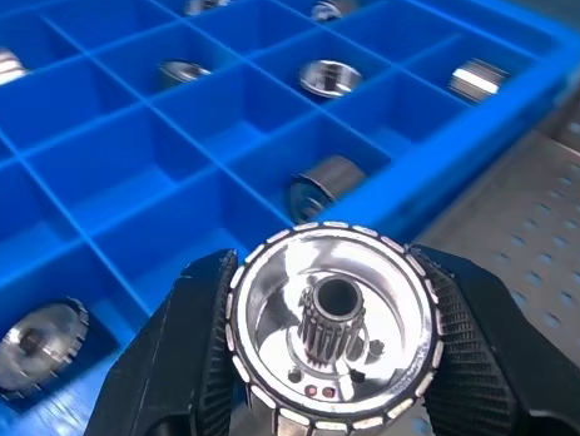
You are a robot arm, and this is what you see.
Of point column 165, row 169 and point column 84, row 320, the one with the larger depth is point column 165, row 169.
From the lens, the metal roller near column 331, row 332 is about 81 millimetres away.
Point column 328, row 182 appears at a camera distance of 197 millimetres.
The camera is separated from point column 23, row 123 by 234 millimetres.
